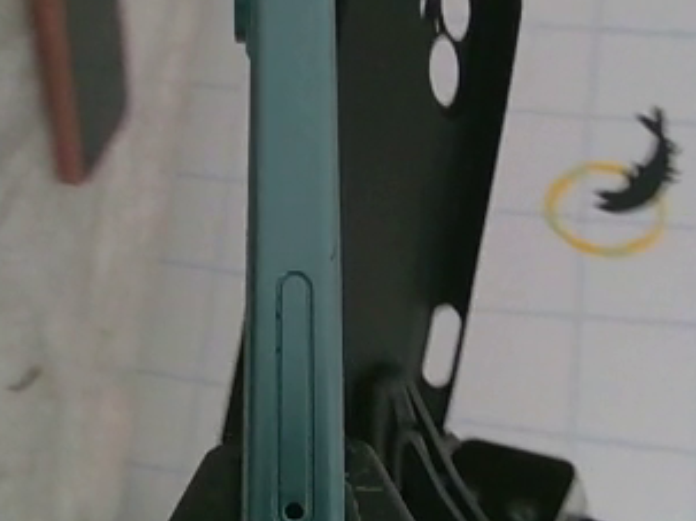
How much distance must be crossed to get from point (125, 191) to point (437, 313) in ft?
1.018

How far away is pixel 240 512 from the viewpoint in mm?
80

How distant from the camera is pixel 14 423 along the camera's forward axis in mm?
380

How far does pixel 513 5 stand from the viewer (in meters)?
0.222

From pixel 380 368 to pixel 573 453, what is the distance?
1.515 ft

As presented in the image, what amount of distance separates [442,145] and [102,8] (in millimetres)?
229

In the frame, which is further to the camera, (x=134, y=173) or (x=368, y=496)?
(x=134, y=173)

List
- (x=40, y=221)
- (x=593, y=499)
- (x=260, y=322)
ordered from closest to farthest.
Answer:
(x=260, y=322) → (x=40, y=221) → (x=593, y=499)

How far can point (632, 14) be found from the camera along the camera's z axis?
0.664 meters

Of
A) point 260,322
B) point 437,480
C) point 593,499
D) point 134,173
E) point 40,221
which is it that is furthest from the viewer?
point 593,499

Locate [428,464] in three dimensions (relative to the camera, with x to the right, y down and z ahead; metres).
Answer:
(0.017, 0.044, 0.202)

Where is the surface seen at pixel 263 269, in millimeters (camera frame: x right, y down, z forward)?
(-7, 1, 77)

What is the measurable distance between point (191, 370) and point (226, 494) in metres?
0.570

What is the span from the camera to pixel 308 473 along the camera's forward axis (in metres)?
0.075

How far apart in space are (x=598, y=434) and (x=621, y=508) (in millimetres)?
48

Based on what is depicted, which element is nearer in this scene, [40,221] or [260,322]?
[260,322]

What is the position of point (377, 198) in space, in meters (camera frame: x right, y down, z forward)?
(0.006, -0.013, 0.192)

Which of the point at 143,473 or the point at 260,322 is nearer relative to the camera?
the point at 260,322

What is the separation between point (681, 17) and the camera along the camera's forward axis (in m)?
0.662

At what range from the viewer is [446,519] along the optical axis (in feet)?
0.683

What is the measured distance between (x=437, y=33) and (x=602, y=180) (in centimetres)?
47.2

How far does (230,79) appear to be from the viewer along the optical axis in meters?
0.661

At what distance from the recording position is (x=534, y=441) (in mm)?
628
